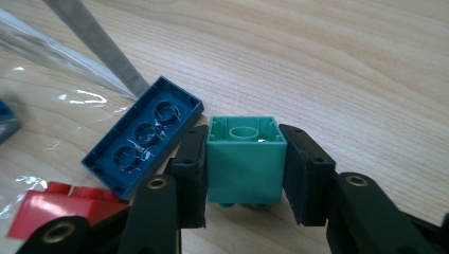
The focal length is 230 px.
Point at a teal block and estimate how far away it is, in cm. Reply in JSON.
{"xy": [244, 187], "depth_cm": 8.5}
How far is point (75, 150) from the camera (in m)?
0.135
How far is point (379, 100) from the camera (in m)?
0.132
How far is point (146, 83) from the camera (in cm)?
13.2
